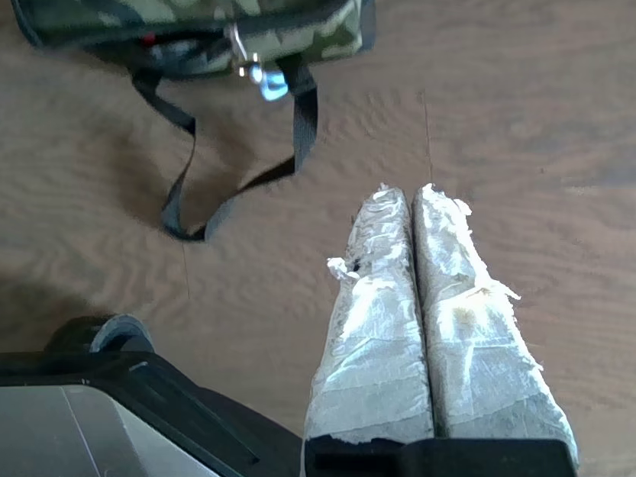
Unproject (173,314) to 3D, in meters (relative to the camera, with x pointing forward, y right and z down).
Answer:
(0.619, -0.173, 0.093)

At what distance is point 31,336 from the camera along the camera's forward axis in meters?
0.652

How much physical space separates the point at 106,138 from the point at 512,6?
1.635ft

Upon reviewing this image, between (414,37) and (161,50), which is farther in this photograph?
(414,37)

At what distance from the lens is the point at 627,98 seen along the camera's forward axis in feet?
1.677

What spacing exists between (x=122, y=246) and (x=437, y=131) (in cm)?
40.0

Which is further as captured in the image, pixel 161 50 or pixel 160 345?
pixel 160 345

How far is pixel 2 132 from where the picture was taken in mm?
641

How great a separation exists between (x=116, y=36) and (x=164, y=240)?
0.248m

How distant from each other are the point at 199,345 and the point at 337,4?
416mm

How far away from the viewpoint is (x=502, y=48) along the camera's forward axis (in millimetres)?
532

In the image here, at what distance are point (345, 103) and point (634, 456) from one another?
527mm

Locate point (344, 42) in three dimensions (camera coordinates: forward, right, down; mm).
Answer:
(484, 27, -193)

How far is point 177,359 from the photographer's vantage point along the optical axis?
2.035 ft

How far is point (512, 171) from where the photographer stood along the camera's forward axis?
53.8 cm

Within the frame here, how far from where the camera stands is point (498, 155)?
0.540 metres

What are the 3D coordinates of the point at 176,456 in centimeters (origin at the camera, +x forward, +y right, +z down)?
(35.3, -9.7, 15.1)

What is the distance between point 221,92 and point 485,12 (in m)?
0.315

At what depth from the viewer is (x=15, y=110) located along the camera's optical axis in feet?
2.086

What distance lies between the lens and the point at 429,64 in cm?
54.8
